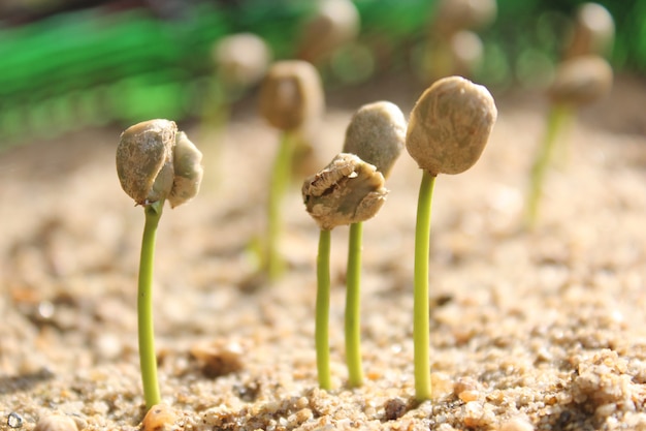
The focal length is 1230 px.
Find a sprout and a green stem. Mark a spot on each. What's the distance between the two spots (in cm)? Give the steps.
Sprout: at (440, 151), depth ≈ 14.4 cm
Green stem: at (421, 290), depth ≈ 15.4 cm
Gap across the image ≈ 1.7 cm
Depth gap = 15.4 − 14.4 = 1.0 cm
Total distance = √(gap across the image² + depth gap²) = √(1.7² + 1.0²) = 2.0 cm
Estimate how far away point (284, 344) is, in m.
0.196
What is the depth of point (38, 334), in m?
0.202
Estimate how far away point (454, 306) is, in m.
0.199
